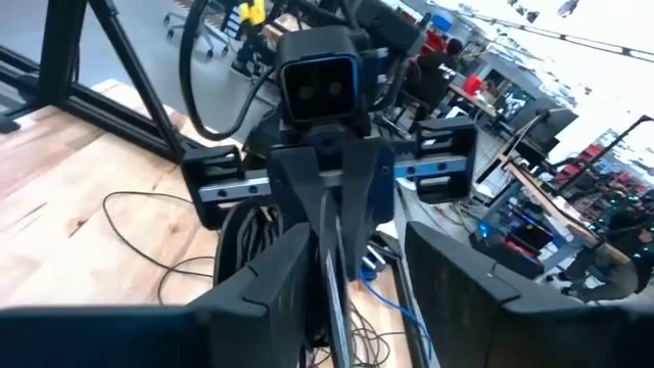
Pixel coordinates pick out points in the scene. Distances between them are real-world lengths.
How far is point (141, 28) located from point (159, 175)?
9.381 ft

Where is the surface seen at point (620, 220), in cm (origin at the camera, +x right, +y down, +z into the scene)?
(250.8, 33.1, 277.1)

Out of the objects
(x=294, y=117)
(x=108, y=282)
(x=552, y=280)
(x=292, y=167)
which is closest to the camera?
(x=292, y=167)

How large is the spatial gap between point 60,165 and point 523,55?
204.38 inches

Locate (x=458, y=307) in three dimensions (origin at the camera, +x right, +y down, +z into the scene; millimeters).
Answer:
(30, 28, 74)

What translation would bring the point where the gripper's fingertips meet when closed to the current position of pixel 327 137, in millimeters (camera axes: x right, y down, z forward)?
(-10, -46, 98)

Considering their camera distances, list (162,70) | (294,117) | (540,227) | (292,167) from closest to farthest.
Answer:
(292,167) < (294,117) < (162,70) < (540,227)

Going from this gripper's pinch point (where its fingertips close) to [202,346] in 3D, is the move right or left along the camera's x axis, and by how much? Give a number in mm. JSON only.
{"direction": "left", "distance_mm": 24}

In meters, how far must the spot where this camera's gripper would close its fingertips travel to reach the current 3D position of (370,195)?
0.09

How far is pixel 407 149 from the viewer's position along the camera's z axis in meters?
0.22

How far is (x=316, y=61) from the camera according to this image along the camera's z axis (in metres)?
0.19

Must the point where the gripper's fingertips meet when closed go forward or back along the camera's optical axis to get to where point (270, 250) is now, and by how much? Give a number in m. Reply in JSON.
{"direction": "back", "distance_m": 0.030}

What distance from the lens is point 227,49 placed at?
134.59 inches

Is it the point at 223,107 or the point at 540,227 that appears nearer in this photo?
the point at 223,107

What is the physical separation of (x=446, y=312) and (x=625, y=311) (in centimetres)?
4.5

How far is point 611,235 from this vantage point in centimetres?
274.6

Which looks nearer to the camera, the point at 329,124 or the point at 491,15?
the point at 329,124

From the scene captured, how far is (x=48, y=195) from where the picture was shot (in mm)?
432

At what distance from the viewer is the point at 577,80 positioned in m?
3.95

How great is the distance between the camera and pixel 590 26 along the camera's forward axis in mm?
3877

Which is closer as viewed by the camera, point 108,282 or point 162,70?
point 108,282

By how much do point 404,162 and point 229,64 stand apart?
11.075ft

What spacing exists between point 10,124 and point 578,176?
388.5 centimetres

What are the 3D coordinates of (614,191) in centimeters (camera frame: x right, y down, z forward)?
(263.0, 9.3, 296.7)

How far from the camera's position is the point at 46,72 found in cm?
52.8

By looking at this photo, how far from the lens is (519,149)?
337.9cm

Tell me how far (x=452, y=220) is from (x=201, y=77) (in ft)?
8.75
